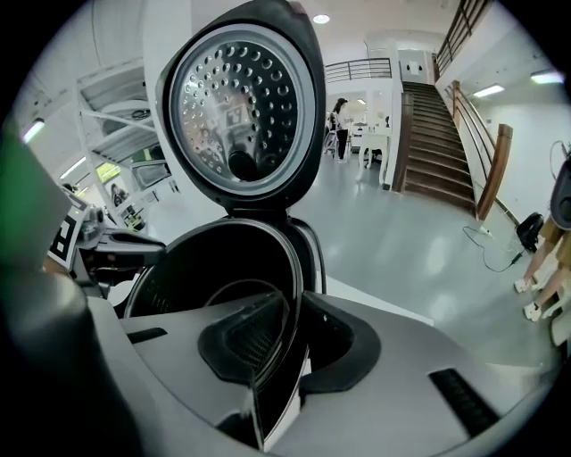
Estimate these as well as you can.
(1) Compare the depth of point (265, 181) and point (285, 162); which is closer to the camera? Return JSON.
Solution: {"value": "point (285, 162)"}
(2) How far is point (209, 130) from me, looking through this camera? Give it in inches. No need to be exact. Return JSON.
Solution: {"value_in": 6}
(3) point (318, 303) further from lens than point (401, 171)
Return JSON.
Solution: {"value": false}
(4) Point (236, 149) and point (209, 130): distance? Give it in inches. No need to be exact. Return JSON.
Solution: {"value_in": 2}
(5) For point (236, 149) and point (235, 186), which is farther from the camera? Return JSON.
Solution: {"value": "point (235, 186)"}
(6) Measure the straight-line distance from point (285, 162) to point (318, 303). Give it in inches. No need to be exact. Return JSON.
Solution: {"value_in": 6}
